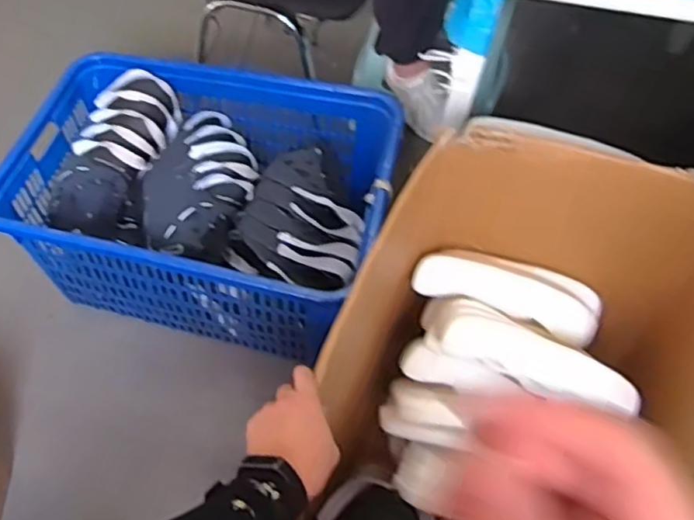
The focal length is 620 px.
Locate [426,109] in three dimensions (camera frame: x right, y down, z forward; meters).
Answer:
(0.174, -0.354, 1.496)

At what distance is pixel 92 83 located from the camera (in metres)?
1.312

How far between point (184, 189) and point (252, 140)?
0.296 metres

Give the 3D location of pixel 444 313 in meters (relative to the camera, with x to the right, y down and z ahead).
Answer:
(0.146, 0.083, 1.070)

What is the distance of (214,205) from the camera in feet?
4.000

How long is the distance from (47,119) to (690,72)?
179.1 centimetres

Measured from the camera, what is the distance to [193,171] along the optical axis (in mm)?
1205

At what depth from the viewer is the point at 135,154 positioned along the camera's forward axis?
123.2cm

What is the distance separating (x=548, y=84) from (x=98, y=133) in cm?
154.1

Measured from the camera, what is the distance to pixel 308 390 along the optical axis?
0.680 m

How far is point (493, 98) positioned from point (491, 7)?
2.280ft

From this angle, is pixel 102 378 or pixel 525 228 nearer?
pixel 525 228

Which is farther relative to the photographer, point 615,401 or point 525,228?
point 525,228

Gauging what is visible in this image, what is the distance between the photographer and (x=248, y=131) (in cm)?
142.0

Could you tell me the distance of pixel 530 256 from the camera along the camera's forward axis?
116.3 centimetres

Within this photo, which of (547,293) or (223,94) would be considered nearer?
(547,293)

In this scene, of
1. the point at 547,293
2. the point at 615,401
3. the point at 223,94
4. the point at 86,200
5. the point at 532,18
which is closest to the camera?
the point at 615,401

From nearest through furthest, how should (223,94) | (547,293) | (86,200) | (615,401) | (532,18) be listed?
(615,401) < (547,293) < (86,200) < (223,94) < (532,18)

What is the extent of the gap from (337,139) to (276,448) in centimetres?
90.0

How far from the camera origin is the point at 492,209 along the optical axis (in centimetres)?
113.7

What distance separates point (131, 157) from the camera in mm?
1229

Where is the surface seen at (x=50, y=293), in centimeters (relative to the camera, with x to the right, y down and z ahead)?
(-72.4, 8.5, 142.1)

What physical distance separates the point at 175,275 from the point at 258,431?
55.3cm
